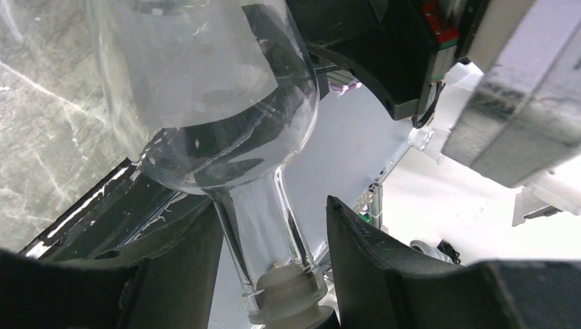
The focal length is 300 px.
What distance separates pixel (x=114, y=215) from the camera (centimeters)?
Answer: 26.5 centimeters.
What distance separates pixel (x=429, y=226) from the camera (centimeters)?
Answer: 210.6 centimeters.
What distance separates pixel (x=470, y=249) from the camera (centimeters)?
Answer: 191.2 centimeters.
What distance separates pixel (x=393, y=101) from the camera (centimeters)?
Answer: 15.1 centimeters.
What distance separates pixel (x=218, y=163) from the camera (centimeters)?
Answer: 11.7 centimeters.
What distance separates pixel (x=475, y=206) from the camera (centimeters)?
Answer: 149.4 centimeters.
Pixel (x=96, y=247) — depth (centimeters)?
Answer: 26.8 centimeters.
